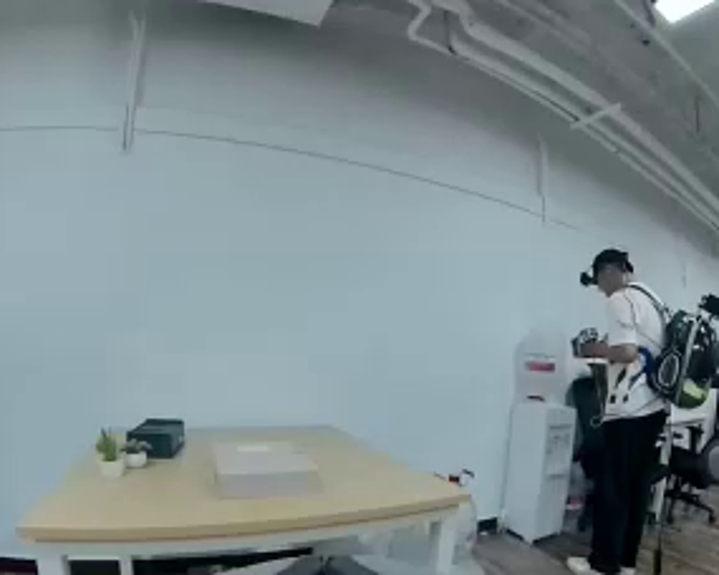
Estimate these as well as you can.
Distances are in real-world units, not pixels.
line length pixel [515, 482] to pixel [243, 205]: 7.0 feet
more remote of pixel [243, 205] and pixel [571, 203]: pixel [571, 203]
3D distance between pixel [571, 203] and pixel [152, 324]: 9.5 feet
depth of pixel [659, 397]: 5.2 feet
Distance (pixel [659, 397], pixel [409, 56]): 7.8 feet
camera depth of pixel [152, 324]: 4.8 feet
